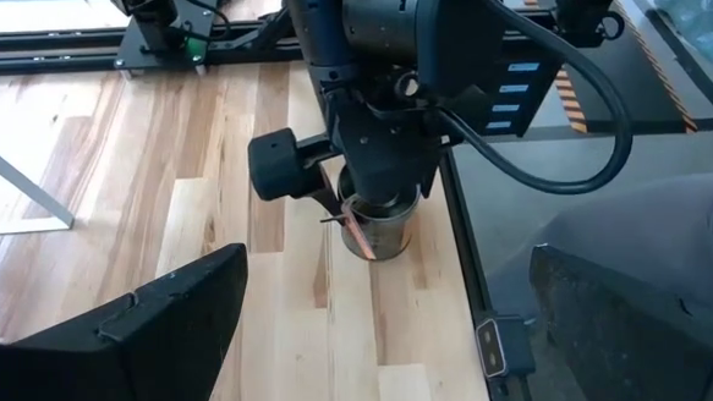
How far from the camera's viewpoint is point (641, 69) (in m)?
2.001

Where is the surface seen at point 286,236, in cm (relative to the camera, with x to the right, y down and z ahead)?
(-7.6, 3.9, 43.2)

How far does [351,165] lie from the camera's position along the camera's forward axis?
0.245 m

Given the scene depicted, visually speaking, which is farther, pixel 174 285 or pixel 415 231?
pixel 415 231

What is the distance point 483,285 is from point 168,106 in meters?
0.461

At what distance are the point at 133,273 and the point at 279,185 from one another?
225 mm

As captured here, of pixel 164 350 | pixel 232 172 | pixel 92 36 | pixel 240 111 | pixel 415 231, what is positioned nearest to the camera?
pixel 164 350

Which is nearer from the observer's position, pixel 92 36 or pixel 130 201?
pixel 130 201

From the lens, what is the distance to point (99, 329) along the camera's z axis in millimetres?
63

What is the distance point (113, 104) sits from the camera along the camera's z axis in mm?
538

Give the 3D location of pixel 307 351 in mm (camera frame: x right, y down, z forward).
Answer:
(-46, 141, 367)

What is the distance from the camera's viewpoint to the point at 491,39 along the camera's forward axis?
208mm

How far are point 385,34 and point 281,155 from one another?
0.131 metres

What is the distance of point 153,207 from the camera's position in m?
0.450

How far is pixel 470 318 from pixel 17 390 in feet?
1.260

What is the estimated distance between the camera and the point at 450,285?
0.402m

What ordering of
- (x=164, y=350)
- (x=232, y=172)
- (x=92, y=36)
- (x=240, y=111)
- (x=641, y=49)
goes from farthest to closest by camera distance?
1. (x=641, y=49)
2. (x=92, y=36)
3. (x=240, y=111)
4. (x=232, y=172)
5. (x=164, y=350)

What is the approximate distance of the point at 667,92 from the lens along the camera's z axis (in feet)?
6.258

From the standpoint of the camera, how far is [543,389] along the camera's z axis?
0.321 metres

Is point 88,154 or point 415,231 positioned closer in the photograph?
point 415,231

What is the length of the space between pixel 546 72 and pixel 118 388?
696mm

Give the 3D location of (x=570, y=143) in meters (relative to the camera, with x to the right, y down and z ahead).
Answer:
(0.916, -0.243, 1.692)

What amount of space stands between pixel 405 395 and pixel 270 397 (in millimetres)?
119
